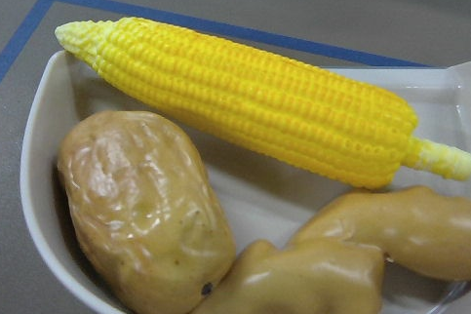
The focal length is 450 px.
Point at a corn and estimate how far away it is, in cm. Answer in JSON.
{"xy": [343, 129], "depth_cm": 19.7}
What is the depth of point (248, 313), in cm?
16.6
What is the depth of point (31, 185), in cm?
18.0
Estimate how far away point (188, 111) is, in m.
0.208
